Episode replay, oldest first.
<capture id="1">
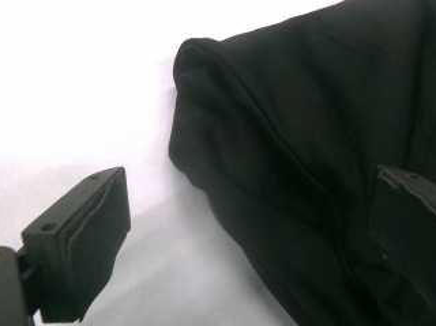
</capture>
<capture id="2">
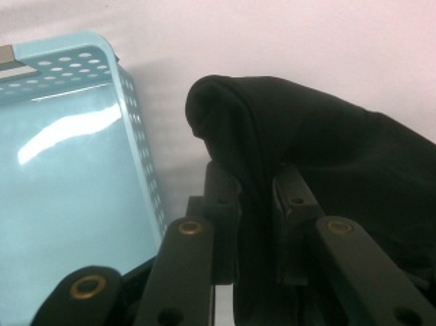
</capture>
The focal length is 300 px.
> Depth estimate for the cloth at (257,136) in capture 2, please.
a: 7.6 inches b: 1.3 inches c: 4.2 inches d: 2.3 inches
c: 4.2 inches
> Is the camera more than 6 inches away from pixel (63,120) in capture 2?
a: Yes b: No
a: Yes
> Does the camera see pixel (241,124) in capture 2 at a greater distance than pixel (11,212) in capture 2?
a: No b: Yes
a: No
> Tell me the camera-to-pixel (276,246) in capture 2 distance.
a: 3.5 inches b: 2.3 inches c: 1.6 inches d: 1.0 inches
a: 3.5 inches
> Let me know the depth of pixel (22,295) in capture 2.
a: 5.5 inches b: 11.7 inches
b: 11.7 inches
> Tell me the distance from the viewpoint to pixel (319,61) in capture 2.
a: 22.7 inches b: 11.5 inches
b: 11.5 inches
